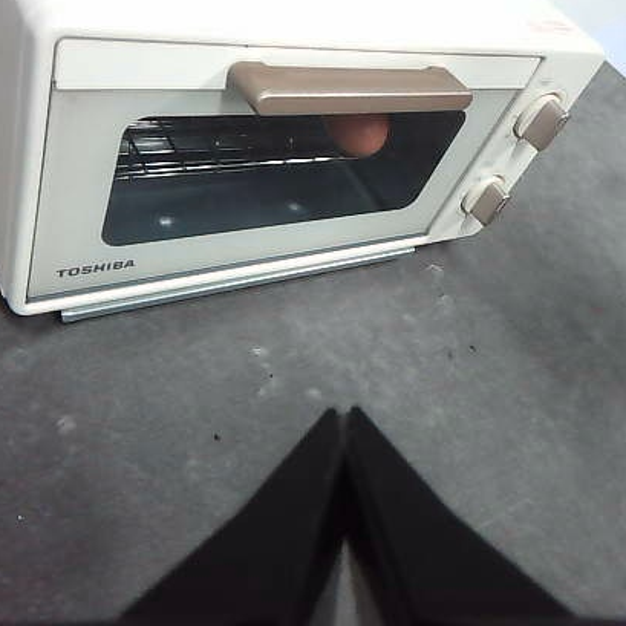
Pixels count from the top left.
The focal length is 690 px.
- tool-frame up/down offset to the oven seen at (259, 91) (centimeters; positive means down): -3.4
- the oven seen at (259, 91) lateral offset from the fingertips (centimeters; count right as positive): -3.8
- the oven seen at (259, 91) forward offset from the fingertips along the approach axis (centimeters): 20.3
